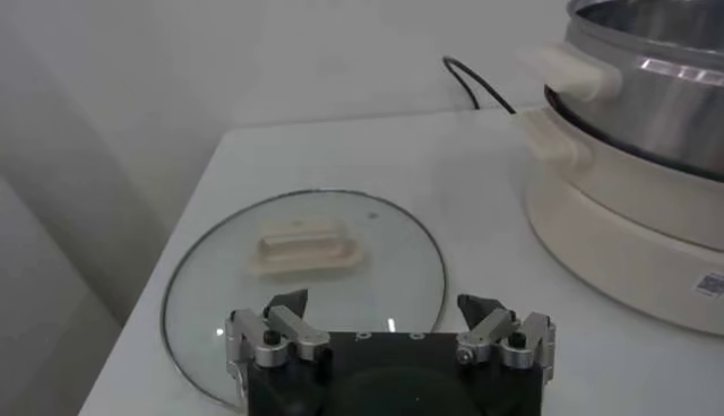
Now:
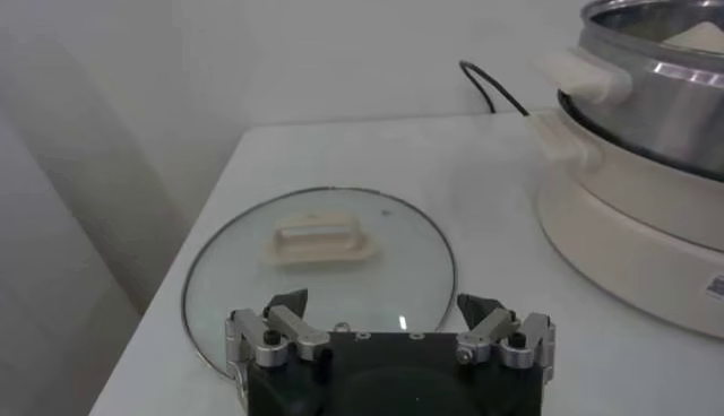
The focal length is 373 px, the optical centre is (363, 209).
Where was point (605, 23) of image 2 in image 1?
[591, 17]
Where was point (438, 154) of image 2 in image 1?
[424, 153]
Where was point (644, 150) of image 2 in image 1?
[634, 148]
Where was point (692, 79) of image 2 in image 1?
[680, 75]
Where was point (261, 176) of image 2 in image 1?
[243, 180]
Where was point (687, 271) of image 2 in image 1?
[678, 269]
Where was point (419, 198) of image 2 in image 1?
[406, 199]
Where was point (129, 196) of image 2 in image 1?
[105, 202]
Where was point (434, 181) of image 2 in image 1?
[421, 181]
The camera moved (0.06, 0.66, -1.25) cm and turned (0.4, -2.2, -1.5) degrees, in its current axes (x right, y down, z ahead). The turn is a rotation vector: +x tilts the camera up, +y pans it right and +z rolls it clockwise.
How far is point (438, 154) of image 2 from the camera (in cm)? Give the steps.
Same point in image 1: (424, 153)
Lens distortion: small
Without the rotation = (424, 153) rotated by (-0.4, 2.2, 1.5) degrees = (440, 157)
Shift in y = 157 - 154 = 3 px, too small to triangulate
Depth: about 58.1 cm
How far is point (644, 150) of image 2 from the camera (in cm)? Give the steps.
Same point in image 1: (634, 148)
Lens distortion: small
Without the rotation = (634, 148) rotated by (-0.4, 2.2, 1.5) degrees = (658, 156)
Shift in x = 658 - 644 = 14 px
Pixels from centre = 658 - 363 = 295 px
Depth = (focal length * move right - pixels from centre * move ahead) / shift = (373 * 0.06 - 295 * (-1.25)) / 14 = (22.38 - (-368.75)) / 14 = 391.13 / 14 = 27.9 cm
